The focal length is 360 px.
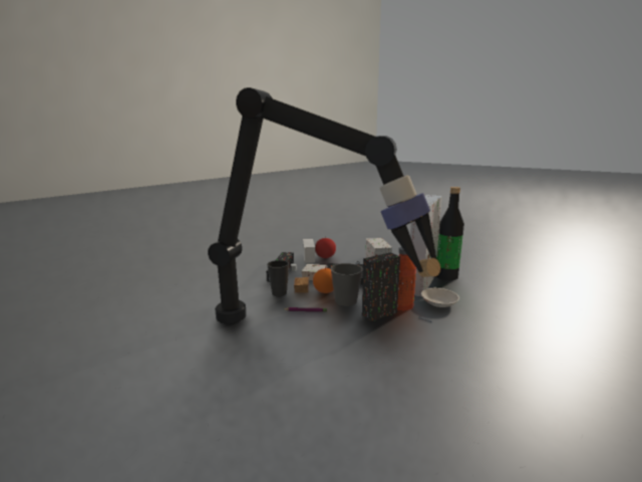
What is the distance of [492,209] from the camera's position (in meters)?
2.242

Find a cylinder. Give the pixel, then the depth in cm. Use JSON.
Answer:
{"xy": [429, 267], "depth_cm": 75.9}

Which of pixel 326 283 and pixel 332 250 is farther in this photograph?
pixel 332 250

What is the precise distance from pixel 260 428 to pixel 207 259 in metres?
0.900

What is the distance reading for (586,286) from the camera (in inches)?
44.31

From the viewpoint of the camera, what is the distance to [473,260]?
1360 mm

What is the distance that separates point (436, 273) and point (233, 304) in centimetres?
50.9

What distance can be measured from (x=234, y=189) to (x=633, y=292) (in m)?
1.203

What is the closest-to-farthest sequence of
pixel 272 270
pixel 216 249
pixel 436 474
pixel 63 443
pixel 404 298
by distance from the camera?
pixel 436 474 < pixel 63 443 < pixel 216 249 < pixel 404 298 < pixel 272 270

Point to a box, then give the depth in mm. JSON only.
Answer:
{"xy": [380, 285], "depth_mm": 913}

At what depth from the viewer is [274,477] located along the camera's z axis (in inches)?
20.14

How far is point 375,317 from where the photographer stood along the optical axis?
3.060 feet

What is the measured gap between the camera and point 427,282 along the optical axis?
1.110m

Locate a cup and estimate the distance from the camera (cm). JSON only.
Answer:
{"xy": [346, 283], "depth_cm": 98.2}

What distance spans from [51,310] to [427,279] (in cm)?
108.8

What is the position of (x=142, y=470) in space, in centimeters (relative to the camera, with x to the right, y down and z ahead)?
(-26.0, 33.5, 52.4)

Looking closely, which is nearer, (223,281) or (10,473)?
(10,473)

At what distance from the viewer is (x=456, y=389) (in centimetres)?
68.4

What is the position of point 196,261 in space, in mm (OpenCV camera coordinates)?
(-479, 79, 1374)

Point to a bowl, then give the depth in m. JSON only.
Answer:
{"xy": [439, 297], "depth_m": 1.049}

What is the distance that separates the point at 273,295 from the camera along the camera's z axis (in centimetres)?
108.1
